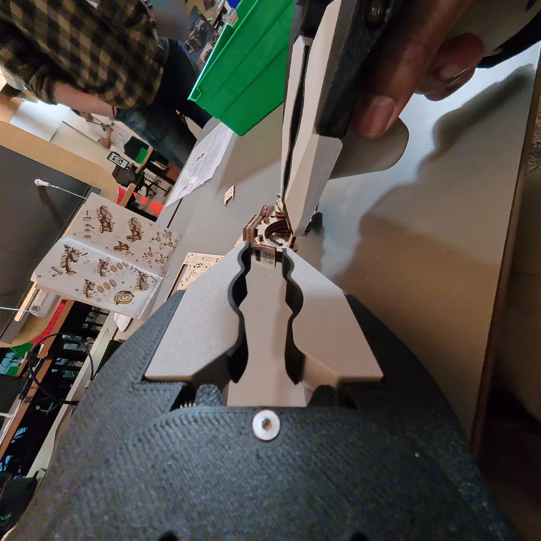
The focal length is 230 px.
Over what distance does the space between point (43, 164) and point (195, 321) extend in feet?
1.70

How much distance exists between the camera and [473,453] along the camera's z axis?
87mm

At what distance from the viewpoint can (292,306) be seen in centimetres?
11.1

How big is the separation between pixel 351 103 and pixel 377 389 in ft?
0.34

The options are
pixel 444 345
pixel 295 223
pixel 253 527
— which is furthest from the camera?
pixel 295 223

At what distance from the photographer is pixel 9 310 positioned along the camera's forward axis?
1.174ft

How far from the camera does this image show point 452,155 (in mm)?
136

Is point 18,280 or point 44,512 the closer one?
point 44,512

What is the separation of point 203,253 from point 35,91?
1.18 metres

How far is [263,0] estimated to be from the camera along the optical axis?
0.25m

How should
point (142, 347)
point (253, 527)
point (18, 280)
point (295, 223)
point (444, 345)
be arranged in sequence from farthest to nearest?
point (18, 280) > point (295, 223) > point (444, 345) > point (142, 347) > point (253, 527)

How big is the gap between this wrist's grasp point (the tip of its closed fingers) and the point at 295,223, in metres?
0.03

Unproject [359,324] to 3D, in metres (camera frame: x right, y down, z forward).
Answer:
(0.032, 0.019, 0.080)

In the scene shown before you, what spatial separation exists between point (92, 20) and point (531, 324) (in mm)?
1333

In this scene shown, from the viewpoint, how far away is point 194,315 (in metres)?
0.08

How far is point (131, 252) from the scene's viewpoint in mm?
408

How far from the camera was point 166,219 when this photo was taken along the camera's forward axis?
0.60 metres

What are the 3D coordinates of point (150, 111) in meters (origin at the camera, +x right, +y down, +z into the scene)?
(-0.531, -0.706, 1.005)

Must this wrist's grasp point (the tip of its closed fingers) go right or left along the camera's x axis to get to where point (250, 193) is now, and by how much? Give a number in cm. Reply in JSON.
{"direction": "left", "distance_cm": 2.8}

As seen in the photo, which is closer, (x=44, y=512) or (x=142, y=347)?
(x=44, y=512)

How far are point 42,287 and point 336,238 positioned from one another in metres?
0.44

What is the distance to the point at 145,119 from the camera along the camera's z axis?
101.6 cm

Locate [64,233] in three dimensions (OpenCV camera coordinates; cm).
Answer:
(-34.1, -6.1, 37.7)

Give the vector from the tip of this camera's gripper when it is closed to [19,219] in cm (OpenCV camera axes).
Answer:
(-41.1, -6.9, 21.8)

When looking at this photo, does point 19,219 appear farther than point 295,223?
Yes

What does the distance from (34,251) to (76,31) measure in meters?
0.92

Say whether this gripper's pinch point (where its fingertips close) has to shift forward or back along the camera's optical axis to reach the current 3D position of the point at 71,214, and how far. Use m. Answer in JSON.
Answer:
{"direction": "forward", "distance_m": 0.240}
